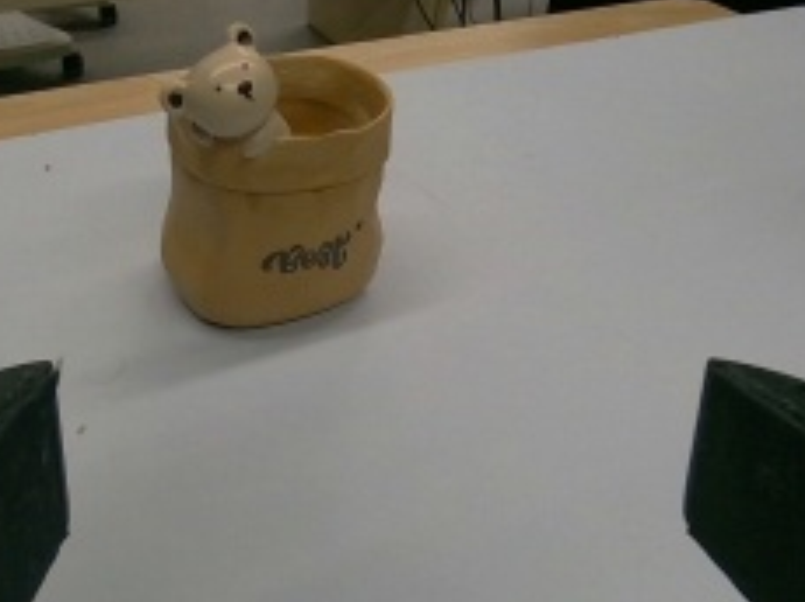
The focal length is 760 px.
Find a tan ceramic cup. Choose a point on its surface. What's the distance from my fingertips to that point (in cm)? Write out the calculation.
Where the fingertips would meet: at (363, 404), depth ≈ 11.4 cm
Tan ceramic cup: at (274, 215), depth ≈ 25.5 cm
Ahead = object depth - fingertip depth = 25.5 - 11.4 = 14.1 cm
Right of the fingertips ≈ -1.8 cm
Down from the fingertips ≈ -5.4 cm
Total distance = √(ahead² + right² + down²) = √(14.1² + (-1.8)² + (-5.4)²) = 15.2 cm
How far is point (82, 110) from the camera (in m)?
0.456
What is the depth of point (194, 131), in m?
0.240
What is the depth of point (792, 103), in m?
0.463
